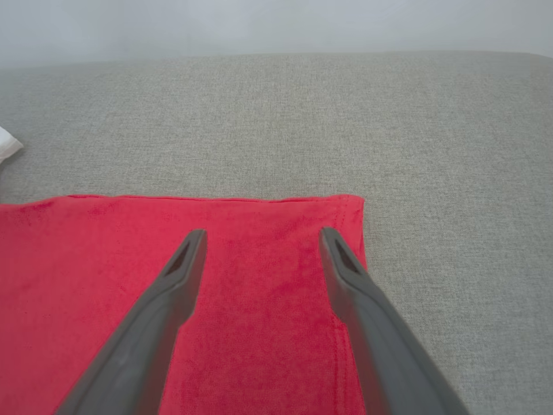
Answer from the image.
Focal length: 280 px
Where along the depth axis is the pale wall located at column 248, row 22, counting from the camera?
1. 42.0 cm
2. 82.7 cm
1
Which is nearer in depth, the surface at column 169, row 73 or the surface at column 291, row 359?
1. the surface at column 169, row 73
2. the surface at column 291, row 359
2
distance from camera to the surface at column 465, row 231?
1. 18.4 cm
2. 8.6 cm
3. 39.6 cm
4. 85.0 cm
1
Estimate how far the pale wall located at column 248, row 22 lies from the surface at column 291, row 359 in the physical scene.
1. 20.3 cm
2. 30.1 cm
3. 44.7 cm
3
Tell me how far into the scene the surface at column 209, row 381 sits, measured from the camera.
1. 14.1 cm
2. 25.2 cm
1
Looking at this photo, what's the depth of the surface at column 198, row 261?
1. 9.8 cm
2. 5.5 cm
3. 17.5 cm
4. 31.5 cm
1
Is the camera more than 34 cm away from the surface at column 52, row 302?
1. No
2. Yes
1
